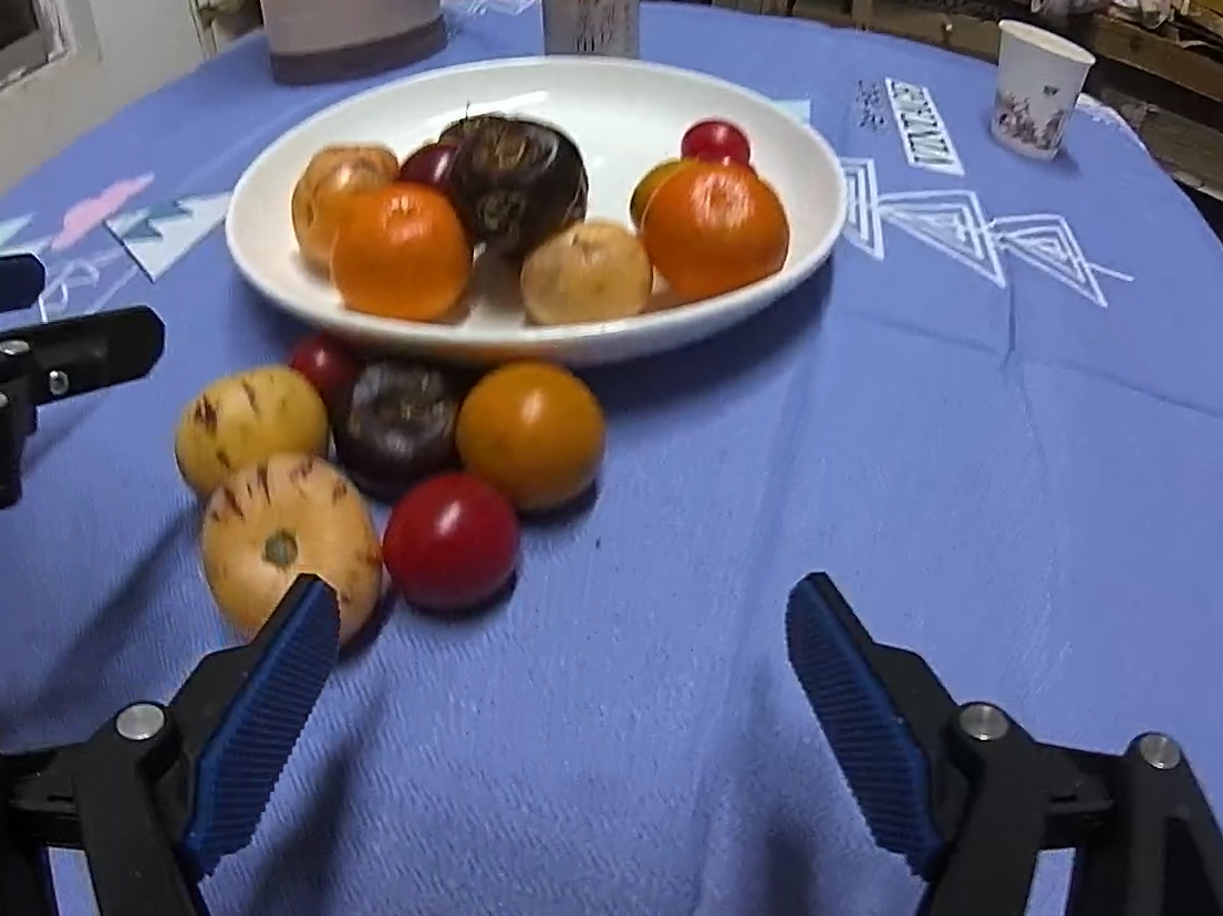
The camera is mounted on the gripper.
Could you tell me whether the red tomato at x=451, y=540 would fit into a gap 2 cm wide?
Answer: no
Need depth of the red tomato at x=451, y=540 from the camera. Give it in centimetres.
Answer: ~15.1 cm
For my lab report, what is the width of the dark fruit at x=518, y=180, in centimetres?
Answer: ~4.4 cm
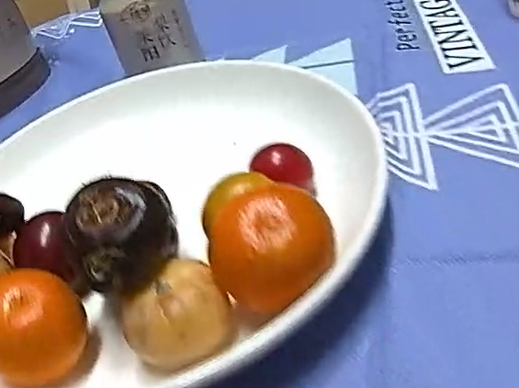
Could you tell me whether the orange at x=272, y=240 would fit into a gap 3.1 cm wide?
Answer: no
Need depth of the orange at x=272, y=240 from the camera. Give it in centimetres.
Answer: ~19.0 cm
